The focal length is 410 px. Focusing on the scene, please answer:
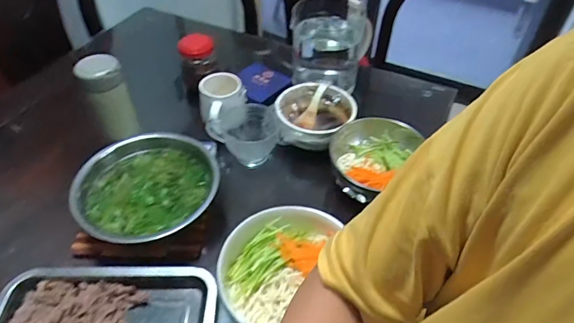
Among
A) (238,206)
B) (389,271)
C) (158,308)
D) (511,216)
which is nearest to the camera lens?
(511,216)

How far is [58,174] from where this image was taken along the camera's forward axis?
48.65 inches

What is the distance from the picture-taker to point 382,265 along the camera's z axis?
306mm

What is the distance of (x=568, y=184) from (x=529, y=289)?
5.9 centimetres

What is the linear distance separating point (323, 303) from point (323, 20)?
2.407 feet

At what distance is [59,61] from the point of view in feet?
3.77

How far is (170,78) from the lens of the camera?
159.7cm

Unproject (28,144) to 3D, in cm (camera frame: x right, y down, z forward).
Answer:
(-71.6, -4.7, 116.1)

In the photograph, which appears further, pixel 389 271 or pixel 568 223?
pixel 389 271

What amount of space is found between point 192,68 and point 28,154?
0.61 m

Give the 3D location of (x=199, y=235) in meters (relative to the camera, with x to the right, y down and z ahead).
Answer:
(-0.147, 0.124, 0.691)

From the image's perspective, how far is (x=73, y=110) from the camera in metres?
1.20

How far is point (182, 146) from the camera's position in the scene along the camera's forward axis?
74.2cm

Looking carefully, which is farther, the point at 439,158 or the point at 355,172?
the point at 355,172

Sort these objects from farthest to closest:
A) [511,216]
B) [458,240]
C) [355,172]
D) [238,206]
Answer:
[238,206] → [355,172] → [458,240] → [511,216]

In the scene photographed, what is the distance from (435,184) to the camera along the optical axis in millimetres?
266

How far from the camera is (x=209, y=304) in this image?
1.922 ft

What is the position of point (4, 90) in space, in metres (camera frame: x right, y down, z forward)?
(-0.724, -0.182, 1.076)

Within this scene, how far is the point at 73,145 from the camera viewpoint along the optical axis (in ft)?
4.06

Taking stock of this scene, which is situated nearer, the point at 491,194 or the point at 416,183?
the point at 491,194

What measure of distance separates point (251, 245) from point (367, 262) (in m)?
0.30

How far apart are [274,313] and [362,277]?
9.89 inches

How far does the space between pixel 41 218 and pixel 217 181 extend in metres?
0.83
